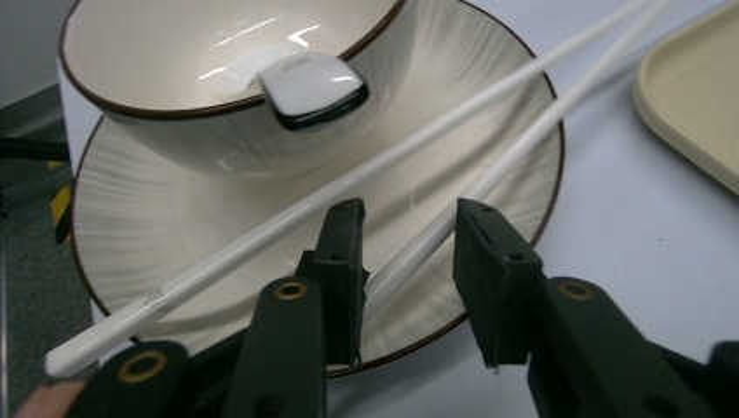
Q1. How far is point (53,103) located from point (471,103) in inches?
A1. 54 inches

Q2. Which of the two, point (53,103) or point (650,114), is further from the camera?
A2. Point (53,103)

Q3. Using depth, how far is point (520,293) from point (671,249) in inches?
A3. 4 inches

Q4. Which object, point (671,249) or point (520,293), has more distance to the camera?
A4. Point (671,249)

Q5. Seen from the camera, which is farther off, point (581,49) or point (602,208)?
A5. Point (581,49)

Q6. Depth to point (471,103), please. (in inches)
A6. 6 inches

